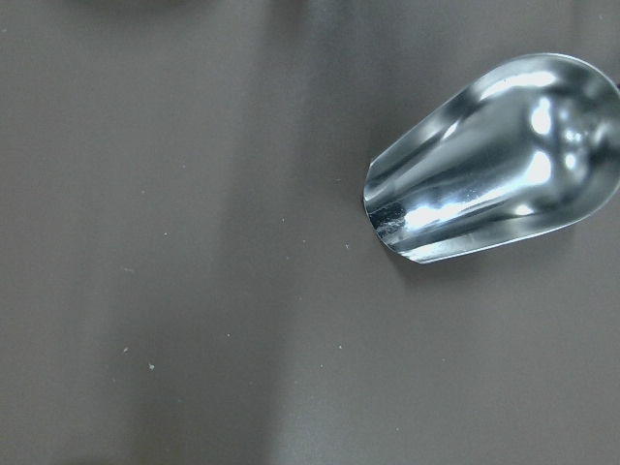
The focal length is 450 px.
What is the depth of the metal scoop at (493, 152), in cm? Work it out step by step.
True size ≈ 10.1 cm
Edges: (471, 83), (521, 240)
Size in the image = √((521 - 471)² + (240 - 83)²) = 165 px
Distance from the camera = focal length · true size / size in the image = 450 · 10.1 / 165 = 27.5 cm
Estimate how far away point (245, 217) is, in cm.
28.9
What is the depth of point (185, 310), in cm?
28.6
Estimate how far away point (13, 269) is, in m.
0.29
